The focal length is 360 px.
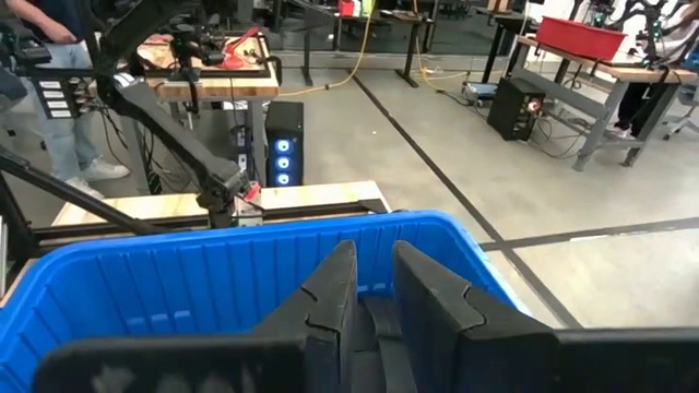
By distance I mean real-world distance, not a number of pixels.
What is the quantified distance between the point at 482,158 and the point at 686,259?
142.7 cm

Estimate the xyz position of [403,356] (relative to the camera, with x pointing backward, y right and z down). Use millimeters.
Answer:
(-521, 82, 240)

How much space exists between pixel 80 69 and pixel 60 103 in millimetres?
170

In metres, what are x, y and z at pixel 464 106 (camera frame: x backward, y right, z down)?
(-4.020, 1.328, -0.987)

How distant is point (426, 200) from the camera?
7.932 feet

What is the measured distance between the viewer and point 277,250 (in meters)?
0.524

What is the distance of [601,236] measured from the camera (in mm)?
2210

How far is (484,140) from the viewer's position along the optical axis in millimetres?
3295

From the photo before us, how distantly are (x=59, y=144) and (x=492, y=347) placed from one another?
222.1cm

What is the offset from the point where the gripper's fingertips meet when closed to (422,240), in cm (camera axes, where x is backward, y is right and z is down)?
(-46.5, 11.0, 5.8)

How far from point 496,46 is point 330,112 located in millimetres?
2214

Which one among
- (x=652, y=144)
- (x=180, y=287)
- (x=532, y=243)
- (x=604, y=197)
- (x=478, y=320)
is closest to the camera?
(x=478, y=320)

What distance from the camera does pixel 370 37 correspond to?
4838mm

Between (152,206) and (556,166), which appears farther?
(556,166)

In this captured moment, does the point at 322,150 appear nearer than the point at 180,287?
No

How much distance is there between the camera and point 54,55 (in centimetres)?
147.1

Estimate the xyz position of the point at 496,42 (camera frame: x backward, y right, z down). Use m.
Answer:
(-4.132, 1.743, -1.773)

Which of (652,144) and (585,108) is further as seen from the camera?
(652,144)

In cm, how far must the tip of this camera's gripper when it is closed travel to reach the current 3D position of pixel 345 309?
4.5

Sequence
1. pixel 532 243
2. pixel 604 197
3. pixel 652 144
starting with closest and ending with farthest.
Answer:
pixel 532 243
pixel 604 197
pixel 652 144

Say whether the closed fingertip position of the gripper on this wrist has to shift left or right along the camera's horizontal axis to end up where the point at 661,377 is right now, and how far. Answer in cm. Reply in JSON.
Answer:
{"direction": "right", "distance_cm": 2.1}

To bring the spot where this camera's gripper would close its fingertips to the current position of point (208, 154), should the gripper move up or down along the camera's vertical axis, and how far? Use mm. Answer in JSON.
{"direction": "up", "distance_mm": 97}

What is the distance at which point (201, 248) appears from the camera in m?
0.489

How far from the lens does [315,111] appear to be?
11.801 ft

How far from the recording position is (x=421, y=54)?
5.085 meters

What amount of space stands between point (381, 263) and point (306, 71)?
13.958 feet

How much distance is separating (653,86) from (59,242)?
3893mm
